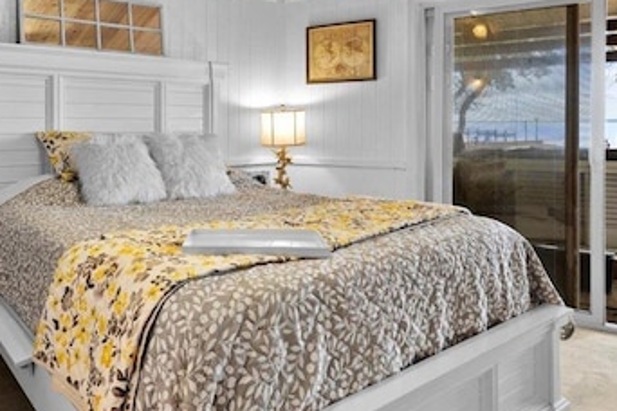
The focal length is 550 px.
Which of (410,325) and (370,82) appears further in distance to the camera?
(370,82)

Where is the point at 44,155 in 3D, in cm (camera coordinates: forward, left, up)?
(297, 152, 28)

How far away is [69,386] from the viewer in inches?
59.1

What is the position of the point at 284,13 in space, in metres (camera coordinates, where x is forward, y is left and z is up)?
(4.48, 0.21, 1.61)

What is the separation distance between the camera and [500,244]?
219 cm

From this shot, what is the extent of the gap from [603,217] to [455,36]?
4.97ft

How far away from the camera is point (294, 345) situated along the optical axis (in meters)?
1.36

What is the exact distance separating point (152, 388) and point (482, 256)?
50.7 inches

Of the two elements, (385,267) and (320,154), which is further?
(320,154)

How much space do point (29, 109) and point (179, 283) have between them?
7.18 feet

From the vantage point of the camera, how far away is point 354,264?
160cm

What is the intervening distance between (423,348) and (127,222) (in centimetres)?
122

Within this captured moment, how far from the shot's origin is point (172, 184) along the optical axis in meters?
2.90

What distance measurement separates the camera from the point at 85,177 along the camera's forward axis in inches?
104

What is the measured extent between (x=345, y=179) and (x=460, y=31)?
1.36 metres

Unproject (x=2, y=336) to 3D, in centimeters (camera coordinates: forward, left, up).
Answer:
(199, 116, -49)

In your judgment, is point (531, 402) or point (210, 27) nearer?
point (531, 402)

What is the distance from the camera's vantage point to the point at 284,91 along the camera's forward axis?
455 centimetres

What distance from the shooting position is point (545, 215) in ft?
12.7

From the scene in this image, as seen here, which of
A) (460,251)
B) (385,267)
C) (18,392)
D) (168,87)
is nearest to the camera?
(385,267)

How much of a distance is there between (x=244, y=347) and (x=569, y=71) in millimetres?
3196

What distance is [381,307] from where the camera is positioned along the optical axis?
1.62 m

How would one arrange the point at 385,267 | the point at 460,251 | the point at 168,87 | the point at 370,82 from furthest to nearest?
the point at 370,82, the point at 168,87, the point at 460,251, the point at 385,267
